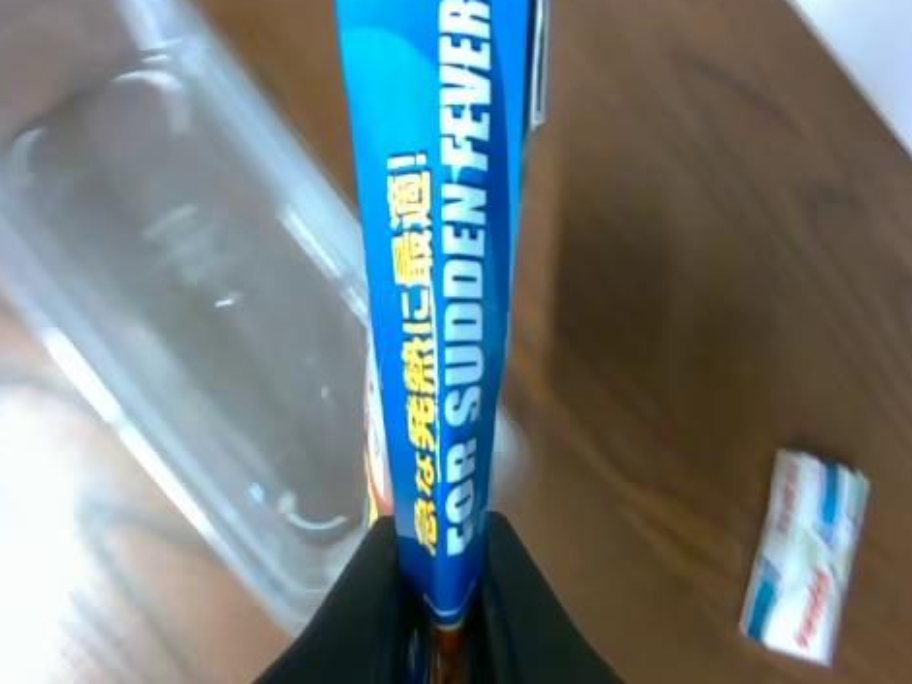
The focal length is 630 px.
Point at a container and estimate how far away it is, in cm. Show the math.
Pixel: (68, 113)
Edges: (49, 349), (301, 146)
Apparent size = √((301 - 49)² + (349 - 146)²) = 324 px
Actual size ≈ 18.2 cm
Distance from the camera = focal length × actual size / apparent size = 630 × 18.2 / 324 = 35.4 cm
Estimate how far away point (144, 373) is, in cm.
35.1
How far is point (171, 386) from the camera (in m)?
0.353
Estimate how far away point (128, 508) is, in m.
0.344
